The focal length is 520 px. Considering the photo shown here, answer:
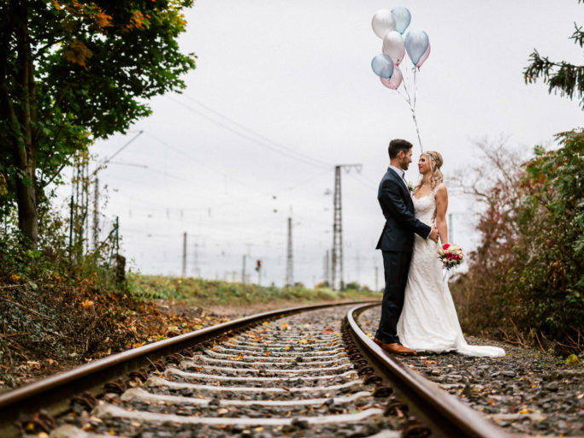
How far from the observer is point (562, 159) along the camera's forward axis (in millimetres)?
7276

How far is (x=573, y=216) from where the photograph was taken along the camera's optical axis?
7.14 metres

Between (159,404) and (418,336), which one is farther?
(418,336)

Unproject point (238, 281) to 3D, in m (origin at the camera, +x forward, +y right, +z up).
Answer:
(26.57, -2.73, -3.23)

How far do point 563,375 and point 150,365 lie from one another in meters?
3.12

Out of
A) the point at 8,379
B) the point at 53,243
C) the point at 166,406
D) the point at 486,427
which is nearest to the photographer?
the point at 486,427

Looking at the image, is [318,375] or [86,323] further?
[86,323]

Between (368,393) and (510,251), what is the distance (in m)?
8.56

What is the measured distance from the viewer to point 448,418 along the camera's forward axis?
88.6 inches

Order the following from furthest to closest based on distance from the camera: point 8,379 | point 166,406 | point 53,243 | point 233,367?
point 53,243 → point 233,367 → point 8,379 → point 166,406

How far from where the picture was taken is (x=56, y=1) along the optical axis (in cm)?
660

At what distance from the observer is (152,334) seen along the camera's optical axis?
700cm

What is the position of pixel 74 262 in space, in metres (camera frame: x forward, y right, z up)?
(8.55, -3.61, -0.72)

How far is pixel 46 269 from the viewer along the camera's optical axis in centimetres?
689

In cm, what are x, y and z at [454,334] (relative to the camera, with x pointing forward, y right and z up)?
(537, 168, -120)

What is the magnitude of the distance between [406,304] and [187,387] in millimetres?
2804

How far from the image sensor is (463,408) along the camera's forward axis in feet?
7.58

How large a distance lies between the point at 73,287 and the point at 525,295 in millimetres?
6570

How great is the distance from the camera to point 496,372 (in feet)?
13.3

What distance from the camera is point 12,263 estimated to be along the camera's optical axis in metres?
6.10

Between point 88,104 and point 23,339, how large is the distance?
5.20 metres

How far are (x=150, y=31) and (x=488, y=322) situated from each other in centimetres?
788

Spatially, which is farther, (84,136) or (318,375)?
(84,136)
